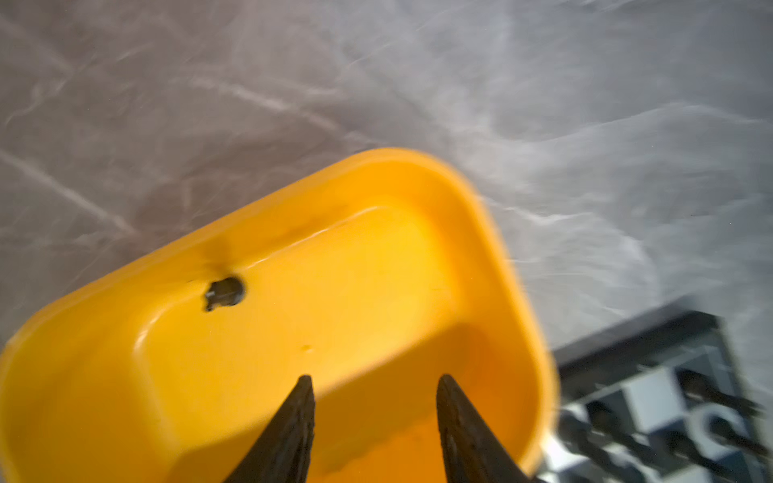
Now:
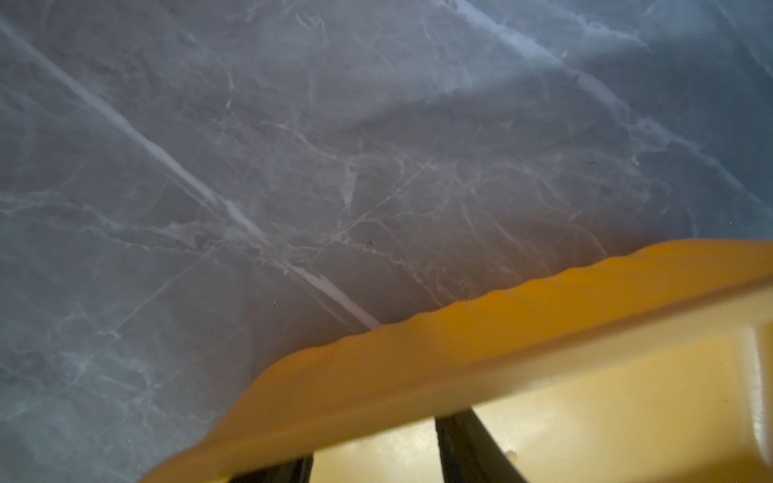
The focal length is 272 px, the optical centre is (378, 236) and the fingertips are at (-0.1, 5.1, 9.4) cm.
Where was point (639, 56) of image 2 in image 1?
[339, 101]
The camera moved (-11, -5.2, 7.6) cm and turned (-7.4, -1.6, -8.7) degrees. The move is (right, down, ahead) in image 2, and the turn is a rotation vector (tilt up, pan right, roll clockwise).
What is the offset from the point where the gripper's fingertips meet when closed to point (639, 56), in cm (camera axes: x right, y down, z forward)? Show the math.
In image 1: (339, 101)
Lens distortion: small
Corrected for the turn = (339, 101) rotated by (7.4, 1.6, 8.7) degrees = (369, 50)
Disparity in x = 369 - 639 = -270 px
Pixels from centre = 369 - 378 = -9 px
Depth = (focal length · move right - pixels from centre · move ahead) / disparity = (272 · (-11) - (-9) · 7.6) / (-270) = (-2992 - (-68.4)) / (-270) = -2923.6 / (-270) = 10.8 cm
Right of the camera ≈ 10.4 cm
Down from the camera ≈ -6.7 cm
Offset = (right, down, depth) - fingertips = (10.4, -6.7, 10.8) - (-0.1, 5.1, 9.4) = (10.5, -11.8, 1.4) cm
Would closing now pinch that exact spot? no
